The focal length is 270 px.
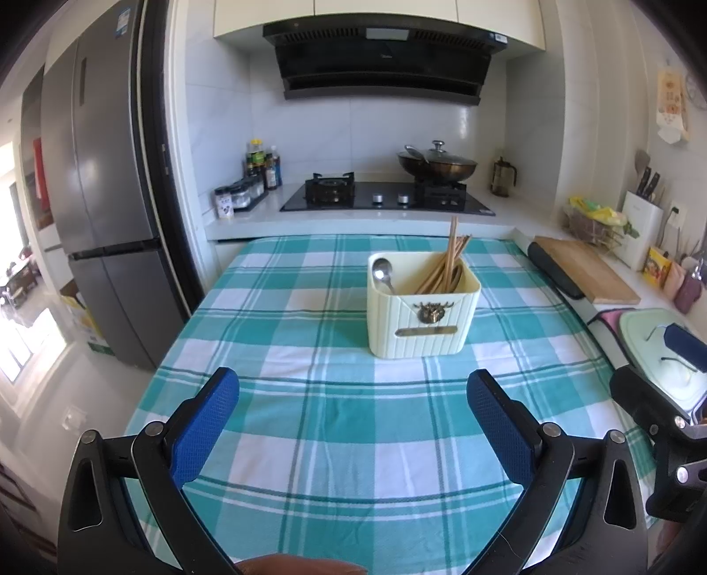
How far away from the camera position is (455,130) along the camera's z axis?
3.559 ft

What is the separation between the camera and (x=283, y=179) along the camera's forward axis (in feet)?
4.140

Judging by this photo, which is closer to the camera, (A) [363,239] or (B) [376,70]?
(A) [363,239]

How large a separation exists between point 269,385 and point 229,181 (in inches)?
35.04

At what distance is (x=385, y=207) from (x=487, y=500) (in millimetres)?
830

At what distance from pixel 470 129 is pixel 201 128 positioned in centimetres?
117.8

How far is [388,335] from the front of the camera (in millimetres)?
393

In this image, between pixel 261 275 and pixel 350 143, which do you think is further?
pixel 350 143

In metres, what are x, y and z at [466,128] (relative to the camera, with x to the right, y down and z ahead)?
(0.561, -0.800, 1.072)

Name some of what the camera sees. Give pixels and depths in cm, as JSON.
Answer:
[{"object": "teal plaid tablecloth", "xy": [336, 425], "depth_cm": 32.9}, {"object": "cream ribbed utensil holder", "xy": [422, 321], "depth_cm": 37.6}, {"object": "metal spoon", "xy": [382, 274], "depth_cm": 46.1}]

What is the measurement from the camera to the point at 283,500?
0.786ft

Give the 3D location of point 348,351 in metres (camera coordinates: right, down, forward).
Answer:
(-0.004, 0.096, 0.440)

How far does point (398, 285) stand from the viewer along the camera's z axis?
0.479m

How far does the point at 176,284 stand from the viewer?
2.826 ft

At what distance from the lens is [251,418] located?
33.2 cm

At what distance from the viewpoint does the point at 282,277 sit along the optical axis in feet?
2.072

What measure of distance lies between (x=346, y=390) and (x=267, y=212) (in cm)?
71.2

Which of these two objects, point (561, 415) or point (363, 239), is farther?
point (363, 239)
